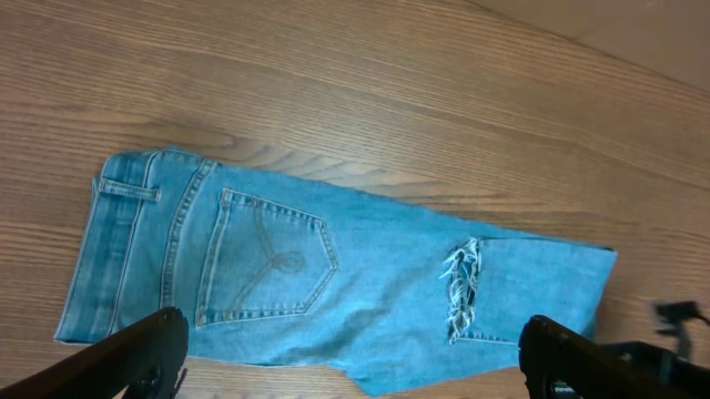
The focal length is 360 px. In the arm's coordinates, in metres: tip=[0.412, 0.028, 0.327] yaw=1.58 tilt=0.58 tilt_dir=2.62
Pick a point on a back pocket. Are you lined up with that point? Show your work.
Back pocket: pixel (270, 267)
Going straight down, the gripper lands at: (264, 238)
Error right in the image: about 0.007 m
Error up in the image: about -0.034 m
Image right, in the arm's axes = (cos(yaw), sin(yaw)) = (cos(1.58), sin(1.58)) = (-0.009, 1.000)
Image up, in the arm's axes = (-sin(yaw), cos(yaw)) = (-1.000, -0.009)
Move = error right * image right + error up * image up = 0.007 * (-0.009, 1.000) + (-0.034) * (-1.000, -0.009) = (0.034, 0.007) m
New position = tip + move = (0.412, 0.028) + (0.034, 0.007) = (0.446, 0.035) m
Distance to move = sqrt(0.034^2 + 0.007^2) = 0.035 m
Lined up (within 0.02 m)? 0.035 >= 0.02, so no
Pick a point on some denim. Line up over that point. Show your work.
Denim: pixel (316, 273)
Going straight down, the gripper lands at: (264, 238)
Error right in the image: about 0.061 m
Error up in the image: about -0.043 m
Image right, in the arm's axes = (cos(yaw), sin(yaw)) = (cos(1.58), sin(1.58)) = (-0.009, 1.000)
Image up, in the arm's axes = (-sin(yaw), cos(yaw)) = (-1.000, -0.009)
Move = error right * image right + error up * image up = 0.061 * (-0.009, 1.000) + (-0.043) * (-1.000, -0.009) = (0.042, 0.061) m
New position = tip + move = (0.412, 0.028) + (0.042, 0.061) = (0.454, 0.089) m
Distance to move = sqrt(0.042^2 + 0.061^2) = 0.074 m
Lined up before the move (within 0.02 m)? 0.074 >= 0.02, so no
